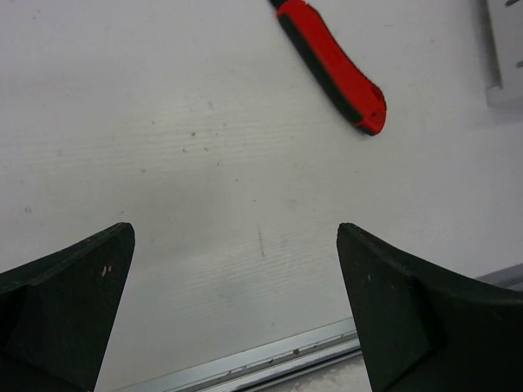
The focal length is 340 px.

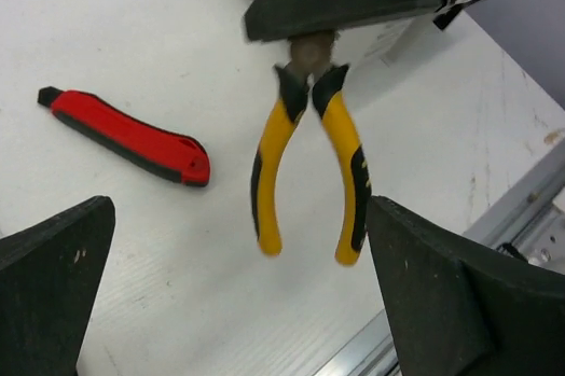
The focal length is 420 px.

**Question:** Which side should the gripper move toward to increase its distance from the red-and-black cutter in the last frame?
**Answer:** right

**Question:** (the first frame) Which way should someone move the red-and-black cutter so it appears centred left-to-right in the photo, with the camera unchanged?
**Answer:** left

